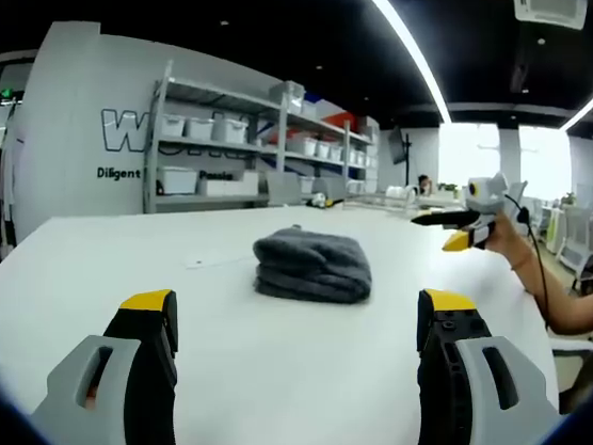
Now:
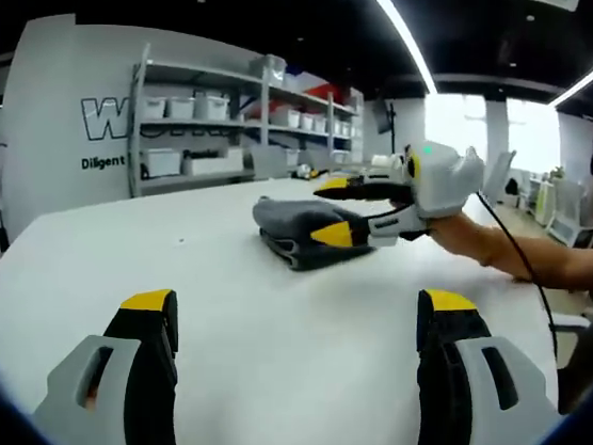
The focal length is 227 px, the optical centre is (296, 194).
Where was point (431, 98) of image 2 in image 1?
[445, 128]
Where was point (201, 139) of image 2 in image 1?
[217, 160]
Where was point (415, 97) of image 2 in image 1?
[430, 127]
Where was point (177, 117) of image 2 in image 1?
[195, 138]
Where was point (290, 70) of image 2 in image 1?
[308, 98]
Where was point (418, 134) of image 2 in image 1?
[432, 165]
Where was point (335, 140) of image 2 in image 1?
[350, 169]
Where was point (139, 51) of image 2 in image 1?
[161, 68]
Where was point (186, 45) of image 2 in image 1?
[207, 66]
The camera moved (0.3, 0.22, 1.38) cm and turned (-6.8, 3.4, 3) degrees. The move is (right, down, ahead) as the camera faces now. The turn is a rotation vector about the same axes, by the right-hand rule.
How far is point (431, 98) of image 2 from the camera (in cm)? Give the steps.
In image 1: (445, 128)
Lens distortion: too large to triangulate
Depth by eye ≈ 488.0 cm
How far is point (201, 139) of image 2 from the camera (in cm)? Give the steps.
In image 1: (217, 160)
Lens distortion: too large to triangulate
Depth by eye ≈ 267.7 cm
